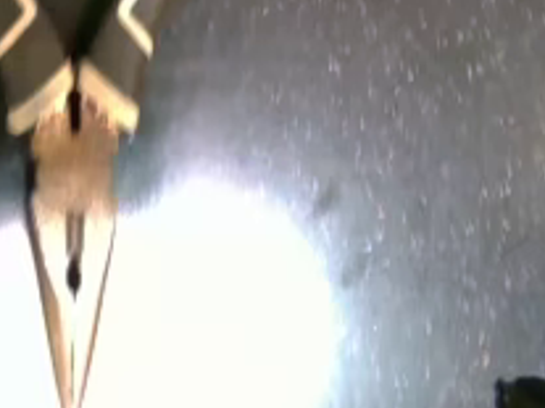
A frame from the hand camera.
Question: please estimate depth for the spot at (64, 69)
Answer: I'd estimate 6.6 inches.

Question: Looking at this photo, what's the depth of the spot at (290, 222)?
Answer: It's about 8.5 inches away.

Question: Okay, the spot at (127, 214) versus the spot at (69, 225): which one's closer to the camera?
Answer: the spot at (69, 225)

Question: Any idea how far the spot at (127, 214) is from the spot at (64, 69)?
Answer: roughly 1.8 inches

